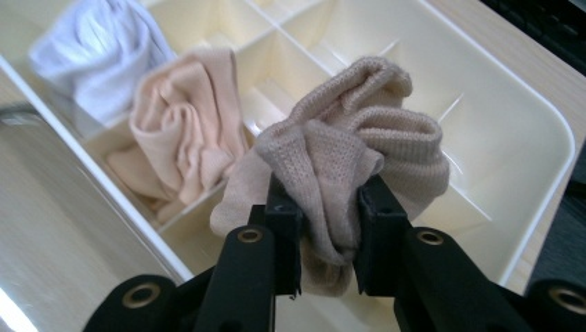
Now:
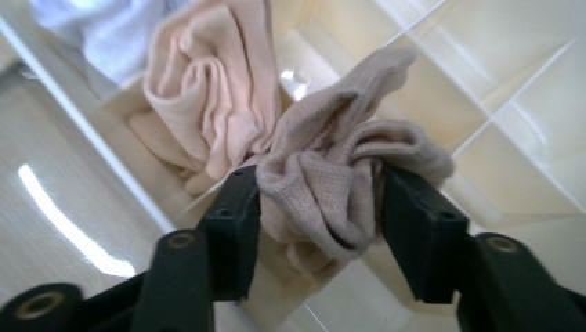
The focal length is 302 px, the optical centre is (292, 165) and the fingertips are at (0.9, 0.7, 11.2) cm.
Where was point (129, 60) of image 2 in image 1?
[115, 104]
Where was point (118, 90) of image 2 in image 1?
[102, 129]
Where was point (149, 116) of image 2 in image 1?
[128, 154]
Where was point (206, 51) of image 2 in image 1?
[182, 99]
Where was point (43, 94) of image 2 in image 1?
[19, 140]
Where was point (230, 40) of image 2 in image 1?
[202, 90]
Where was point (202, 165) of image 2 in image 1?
[175, 193]
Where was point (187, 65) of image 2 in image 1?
[165, 109]
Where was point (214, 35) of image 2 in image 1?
[190, 86]
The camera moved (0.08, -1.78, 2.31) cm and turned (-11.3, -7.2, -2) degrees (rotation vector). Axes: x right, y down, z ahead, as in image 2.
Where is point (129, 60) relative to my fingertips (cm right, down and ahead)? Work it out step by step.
Match in image 1: (115, 104)
Lens distortion: small
Corrected for the turn = (115, 104) rotated by (11.3, 7.2, 2) degrees = (157, 39)
Disparity in x = 157 - 129 = 28 px
Pixels from centre = 157 - 292 = -135 px
Depth = (focal length * move right - pixels from centre * move ahead) / disparity = (302 * 0.08 - (-135) * 2.31) / 28 = (24.16 - (-311.85)) / 28 = 336.01 / 28 = 12.0 cm
Right of the camera = (x - centre x) * depth / focal length = (129 - 292) * 12.0 / 302 = -6.5 cm
Down from the camera = (y - centre y) * depth / focal length = (60 - 165) * 12.0 / 302 = -4.2 cm
From the fingertips = (right, down, depth) - fingertips = (-6.5, -4.2, 12.0) - (0.9, 0.7, 11.2) = (-7.4, -4.9, 0.8) cm
Is that point where the fingertips would close? no
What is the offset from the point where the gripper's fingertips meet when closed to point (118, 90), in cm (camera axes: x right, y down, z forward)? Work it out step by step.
Match in image 1: (102, 129)
Lens distortion: small
Corrected for the turn = (102, 129) rotated by (11.3, 7.2, 2) degrees = (147, 65)
Disparity in x = 147 - 118 = 29 px
Pixels from centre = 147 - 292 = -145 px
Depth = (focal length * move right - pixels from centre * move ahead) / disparity = (302 * 0.08 - (-145) * 2.31) / 29 = (24.16 - (-334.95)) / 29 = 359.11 / 29 = 12.4 cm
Right of the camera ≈ -7.3 cm
Down from the camera ≈ -3.1 cm
From the fingertips = (right, down, depth) - fingertips = (-7.3, -3.1, 12.4) - (0.9, 0.7, 11.2) = (-8.2, -3.8, 1.2) cm
Is that point where the fingertips would close? no
